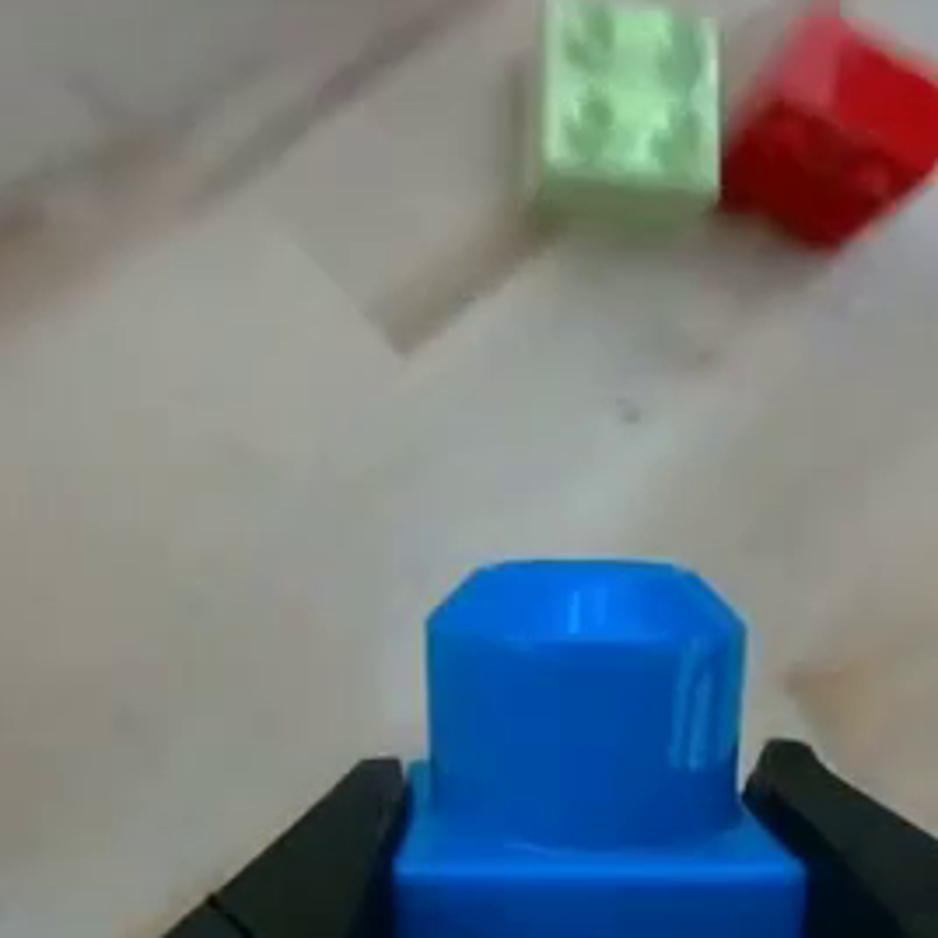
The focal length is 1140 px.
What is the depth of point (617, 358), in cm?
21.0
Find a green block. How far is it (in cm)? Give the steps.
Pixel: (631, 54)
Edges: (535, 107), (717, 114)
Apparent size = √((717 - 535)² + (114 - 107)²) = 182 px
Real size ≈ 3.2 cm
Distance = focal length × real size / apparent size = 1140 × 3.2 / 182 = 20.0 cm
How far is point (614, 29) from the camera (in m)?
0.194
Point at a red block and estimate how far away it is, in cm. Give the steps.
Pixel: (848, 117)
Edges: (753, 89), (910, 188)
Apparent size = √((910 - 753)² + (188 - 89)²) = 186 px
Real size ≈ 3.2 cm
Distance = focal length × real size / apparent size = 1140 × 3.2 / 186 = 19.6 cm
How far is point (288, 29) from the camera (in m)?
0.206
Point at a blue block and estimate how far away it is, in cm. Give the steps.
Pixel: (600, 894)
Edges: (396, 889), (802, 898)
Apparent size = √((802 - 396)² + (898 - 889)²) = 406 px
Real size ≈ 2.9 cm
Distance = focal length × real size / apparent size = 1140 × 2.9 / 406 = 8.1 cm
